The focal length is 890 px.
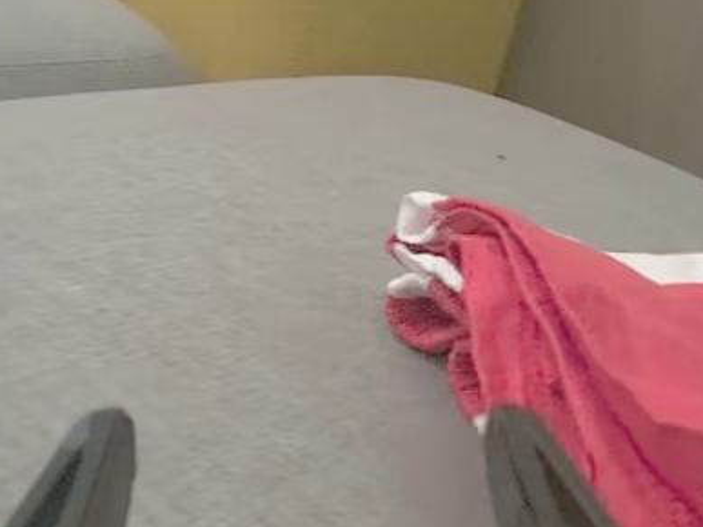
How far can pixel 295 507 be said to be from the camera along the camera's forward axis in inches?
7.35

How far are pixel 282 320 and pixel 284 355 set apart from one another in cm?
1.7

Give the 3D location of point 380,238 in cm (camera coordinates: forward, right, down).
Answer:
(31.4, 1.0, -0.8)

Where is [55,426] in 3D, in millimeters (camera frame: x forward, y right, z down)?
(189, -65, 36)

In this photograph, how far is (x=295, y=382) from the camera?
0.23 meters

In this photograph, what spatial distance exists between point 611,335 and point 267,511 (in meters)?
0.08

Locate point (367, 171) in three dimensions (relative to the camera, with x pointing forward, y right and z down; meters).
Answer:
(0.378, 0.007, -0.037)

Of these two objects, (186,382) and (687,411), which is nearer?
(687,411)

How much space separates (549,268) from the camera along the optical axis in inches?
7.82

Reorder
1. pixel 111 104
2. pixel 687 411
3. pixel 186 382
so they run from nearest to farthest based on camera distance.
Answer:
pixel 687 411, pixel 186 382, pixel 111 104

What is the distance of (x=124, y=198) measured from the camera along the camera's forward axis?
0.988 feet

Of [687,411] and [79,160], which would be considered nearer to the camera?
[687,411]

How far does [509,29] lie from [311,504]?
0.76 m

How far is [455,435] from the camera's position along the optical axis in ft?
0.74

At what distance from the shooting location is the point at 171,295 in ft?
0.82

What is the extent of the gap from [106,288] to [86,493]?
16.5 centimetres

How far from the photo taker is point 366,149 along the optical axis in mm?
407

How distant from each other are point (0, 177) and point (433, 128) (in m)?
0.23

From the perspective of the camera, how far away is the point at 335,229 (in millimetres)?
315

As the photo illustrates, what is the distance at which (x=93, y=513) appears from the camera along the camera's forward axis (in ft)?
0.28

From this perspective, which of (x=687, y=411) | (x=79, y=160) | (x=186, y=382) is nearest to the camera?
(x=687, y=411)

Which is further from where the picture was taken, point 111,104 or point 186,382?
point 111,104

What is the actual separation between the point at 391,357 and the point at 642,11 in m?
0.70
